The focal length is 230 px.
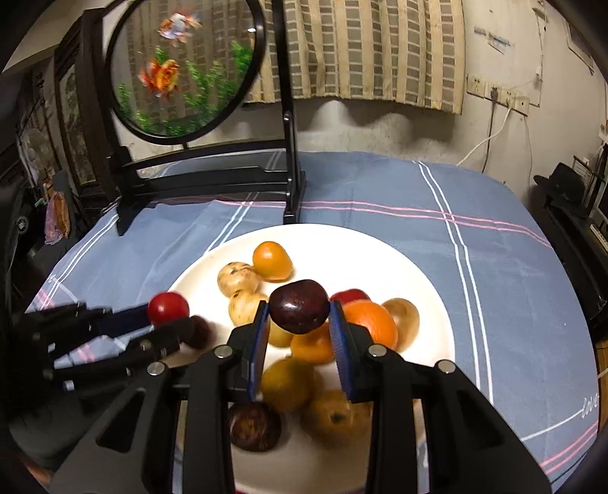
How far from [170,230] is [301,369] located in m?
0.293

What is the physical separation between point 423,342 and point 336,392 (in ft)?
0.281

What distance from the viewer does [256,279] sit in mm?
212

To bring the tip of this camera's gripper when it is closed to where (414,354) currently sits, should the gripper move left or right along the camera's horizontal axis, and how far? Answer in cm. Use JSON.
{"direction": "right", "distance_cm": 9.1}

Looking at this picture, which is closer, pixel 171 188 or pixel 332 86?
pixel 171 188

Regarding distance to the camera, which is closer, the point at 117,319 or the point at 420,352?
the point at 117,319

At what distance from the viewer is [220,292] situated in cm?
21.0

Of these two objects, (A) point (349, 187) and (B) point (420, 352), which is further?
(A) point (349, 187)

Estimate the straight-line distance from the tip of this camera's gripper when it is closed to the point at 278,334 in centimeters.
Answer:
5.5

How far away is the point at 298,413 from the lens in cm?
12.8

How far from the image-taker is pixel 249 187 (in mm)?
341

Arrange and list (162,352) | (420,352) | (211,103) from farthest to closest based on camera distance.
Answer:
1. (211,103)
2. (420,352)
3. (162,352)

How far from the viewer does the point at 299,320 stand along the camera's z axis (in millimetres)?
108

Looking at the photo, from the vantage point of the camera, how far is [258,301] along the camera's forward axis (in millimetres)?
181

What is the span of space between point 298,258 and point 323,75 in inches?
30.83

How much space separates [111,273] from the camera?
26.4 cm

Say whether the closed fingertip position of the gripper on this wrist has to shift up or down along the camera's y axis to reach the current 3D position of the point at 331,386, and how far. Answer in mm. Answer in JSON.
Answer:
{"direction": "down", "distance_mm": 66}

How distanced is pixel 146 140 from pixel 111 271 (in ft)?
0.718

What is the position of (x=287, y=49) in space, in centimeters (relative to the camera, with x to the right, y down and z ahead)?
(-1.6, -23.8, 20.3)

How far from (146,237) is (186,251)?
10.6 centimetres

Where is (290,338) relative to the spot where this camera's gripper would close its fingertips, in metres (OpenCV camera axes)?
(-0.009, 0.034, 0.044)

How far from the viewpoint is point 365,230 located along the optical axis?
0.905ft

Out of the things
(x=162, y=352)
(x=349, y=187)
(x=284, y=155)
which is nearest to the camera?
(x=162, y=352)

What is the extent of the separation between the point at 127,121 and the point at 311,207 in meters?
0.353

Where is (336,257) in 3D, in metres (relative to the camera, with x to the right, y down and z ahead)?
(0.037, 0.009, 0.239)

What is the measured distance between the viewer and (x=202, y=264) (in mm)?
227

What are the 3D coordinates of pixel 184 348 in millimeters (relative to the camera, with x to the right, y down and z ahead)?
(-105, 90, 177)
